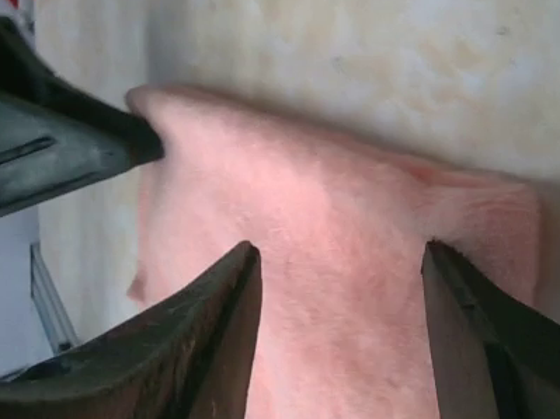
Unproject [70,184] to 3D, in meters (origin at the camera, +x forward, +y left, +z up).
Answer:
(0.281, 0.090, 0.012)

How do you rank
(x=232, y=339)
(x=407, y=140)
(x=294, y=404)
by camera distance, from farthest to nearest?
(x=294, y=404) > (x=407, y=140) > (x=232, y=339)

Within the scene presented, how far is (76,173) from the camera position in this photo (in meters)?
0.28

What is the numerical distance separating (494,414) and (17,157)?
25.0cm

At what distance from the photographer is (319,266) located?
0.19m

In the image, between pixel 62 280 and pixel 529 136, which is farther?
pixel 62 280

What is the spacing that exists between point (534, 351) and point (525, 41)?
7.9cm

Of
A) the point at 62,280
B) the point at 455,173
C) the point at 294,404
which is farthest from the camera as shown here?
the point at 62,280

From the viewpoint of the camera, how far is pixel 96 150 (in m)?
0.28

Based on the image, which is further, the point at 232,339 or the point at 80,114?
the point at 80,114

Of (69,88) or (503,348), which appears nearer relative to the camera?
(503,348)

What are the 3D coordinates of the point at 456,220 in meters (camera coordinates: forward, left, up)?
(0.136, -0.041, -0.003)

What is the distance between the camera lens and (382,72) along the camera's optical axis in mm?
173

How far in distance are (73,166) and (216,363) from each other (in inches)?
7.82

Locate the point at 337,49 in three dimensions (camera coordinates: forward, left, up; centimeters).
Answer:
(19.2, -1.9, 5.1)

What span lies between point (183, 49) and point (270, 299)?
0.497 feet

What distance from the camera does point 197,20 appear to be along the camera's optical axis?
0.953 ft

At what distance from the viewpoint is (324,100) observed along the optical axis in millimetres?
201

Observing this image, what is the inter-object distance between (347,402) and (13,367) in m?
0.80

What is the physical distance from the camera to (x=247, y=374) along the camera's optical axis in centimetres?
13.3

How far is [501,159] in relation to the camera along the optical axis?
13.8 cm

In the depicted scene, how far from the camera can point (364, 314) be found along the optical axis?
171 millimetres

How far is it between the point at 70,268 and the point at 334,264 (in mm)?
481
